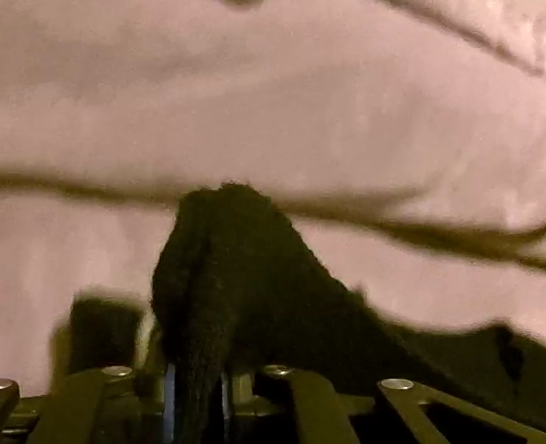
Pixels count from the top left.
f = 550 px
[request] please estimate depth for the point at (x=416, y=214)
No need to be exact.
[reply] 0.46 metres
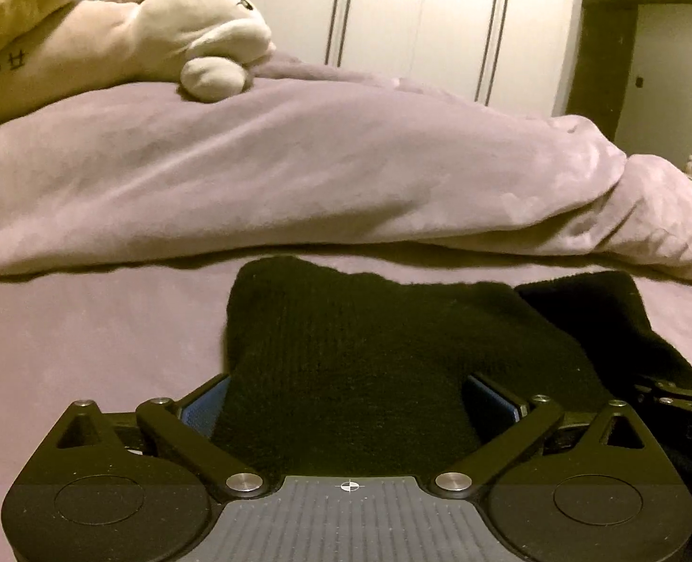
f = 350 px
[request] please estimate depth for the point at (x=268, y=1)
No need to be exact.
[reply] 1.35 metres
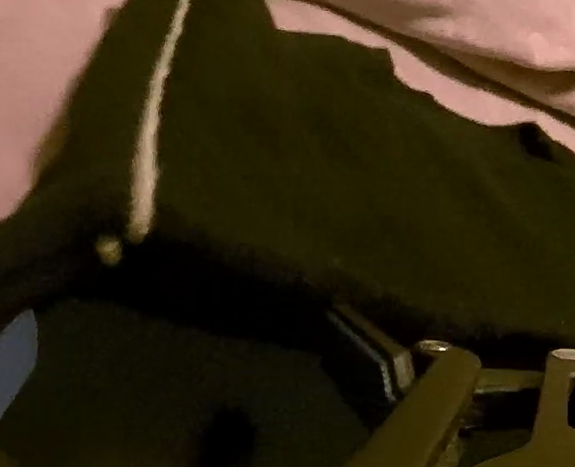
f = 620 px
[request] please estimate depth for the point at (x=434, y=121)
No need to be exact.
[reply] 0.38 metres
